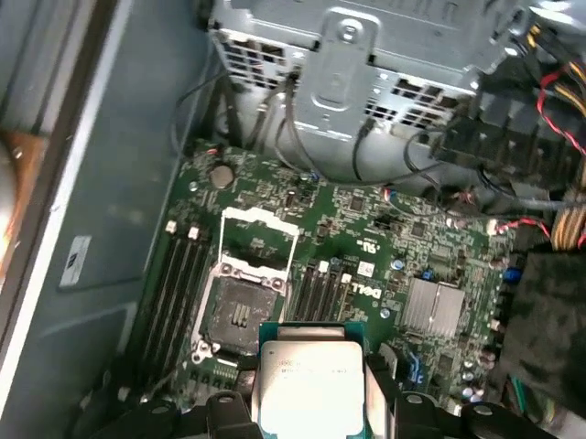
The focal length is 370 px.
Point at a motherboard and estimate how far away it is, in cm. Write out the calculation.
Pixel: (263, 242)
Edge pixels: (151, 264), (486, 346)
Apparent size = sqrt((486 - 151)**2 + (346 - 264)**2) = 345 px
Actual size ~ 30.4 cm
Distance = focal length * actual size / apparent size = 370 * 30.4 / 345 = 32.6 cm
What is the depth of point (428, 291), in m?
0.311
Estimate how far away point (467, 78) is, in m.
0.248
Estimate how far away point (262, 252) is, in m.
0.324
